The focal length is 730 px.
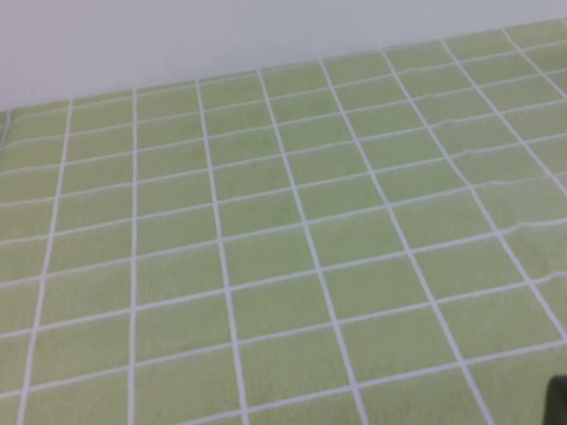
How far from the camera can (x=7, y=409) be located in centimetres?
35.8

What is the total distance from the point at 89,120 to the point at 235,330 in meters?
0.27

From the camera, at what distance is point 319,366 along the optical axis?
35.6 cm

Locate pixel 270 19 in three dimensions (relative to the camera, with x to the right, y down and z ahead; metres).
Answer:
(-0.010, -0.153, 0.590)

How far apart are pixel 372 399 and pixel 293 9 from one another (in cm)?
35.5

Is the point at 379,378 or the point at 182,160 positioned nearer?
the point at 379,378

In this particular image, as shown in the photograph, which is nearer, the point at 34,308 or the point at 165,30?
the point at 34,308

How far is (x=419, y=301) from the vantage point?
384 millimetres

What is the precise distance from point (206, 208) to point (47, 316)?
119mm

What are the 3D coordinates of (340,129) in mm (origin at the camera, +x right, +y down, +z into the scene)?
(41, -61, 534)

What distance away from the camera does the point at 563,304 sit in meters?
0.37

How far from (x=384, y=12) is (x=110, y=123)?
237 mm

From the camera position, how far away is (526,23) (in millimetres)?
632

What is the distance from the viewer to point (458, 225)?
0.43m

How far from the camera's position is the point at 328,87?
593 millimetres

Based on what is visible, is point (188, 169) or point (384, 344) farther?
point (188, 169)

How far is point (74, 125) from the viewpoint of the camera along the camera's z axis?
1.911ft

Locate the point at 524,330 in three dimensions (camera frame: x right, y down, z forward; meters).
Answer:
(0.120, 0.059, 0.359)

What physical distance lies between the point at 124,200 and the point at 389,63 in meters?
0.26

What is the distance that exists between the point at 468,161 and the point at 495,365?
17.6 cm

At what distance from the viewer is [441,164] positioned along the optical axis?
0.48m
